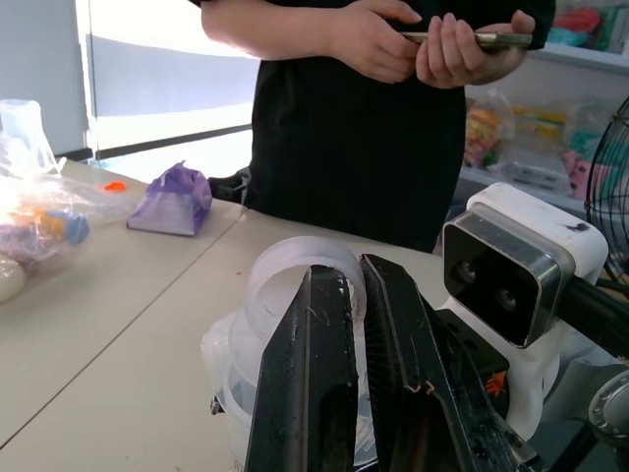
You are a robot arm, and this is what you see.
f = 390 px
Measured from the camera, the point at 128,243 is 502 millimetres away.
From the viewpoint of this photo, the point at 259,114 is 650 millimetres away.
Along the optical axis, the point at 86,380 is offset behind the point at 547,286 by 200 millimetres.
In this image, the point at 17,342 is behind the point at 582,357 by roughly 139 millimetres.
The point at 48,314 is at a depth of 370 millimetres.
